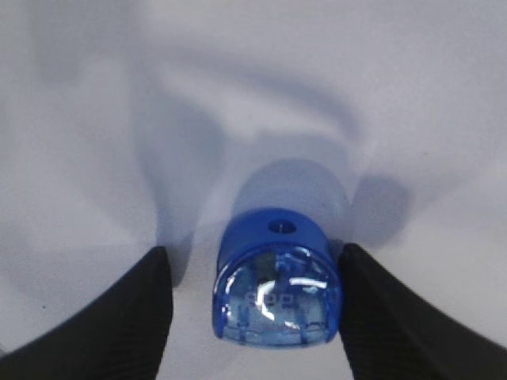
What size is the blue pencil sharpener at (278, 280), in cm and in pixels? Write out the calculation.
True size ≈ 3.9 cm
Opposite edges: (274, 346), (283, 210)
Size in the image = sqrt((283 - 274)^2 + (346 - 210)^2) = 136 px
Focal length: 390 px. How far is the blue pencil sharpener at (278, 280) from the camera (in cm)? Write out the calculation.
Depth = focal length * true size / size in the image = 390 * 3.9 / 136 = 11.2 cm
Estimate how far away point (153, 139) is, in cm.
10.9
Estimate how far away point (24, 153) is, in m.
0.111
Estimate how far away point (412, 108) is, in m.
0.106
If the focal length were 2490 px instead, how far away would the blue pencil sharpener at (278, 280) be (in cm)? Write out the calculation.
Depth = focal length * true size / size in the image = 2490 * 3.9 / 136 = 71.4 cm
